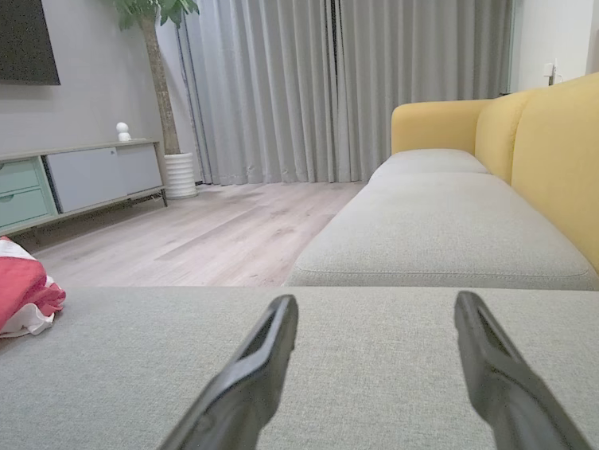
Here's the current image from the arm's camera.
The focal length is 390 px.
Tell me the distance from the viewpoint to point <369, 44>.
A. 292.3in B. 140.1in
B

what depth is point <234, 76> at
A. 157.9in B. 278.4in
A

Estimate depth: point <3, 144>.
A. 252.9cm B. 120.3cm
A

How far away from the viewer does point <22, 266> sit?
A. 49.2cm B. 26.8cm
A

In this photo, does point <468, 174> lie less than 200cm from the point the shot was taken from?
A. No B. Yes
B

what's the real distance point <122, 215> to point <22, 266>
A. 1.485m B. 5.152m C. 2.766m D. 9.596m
C

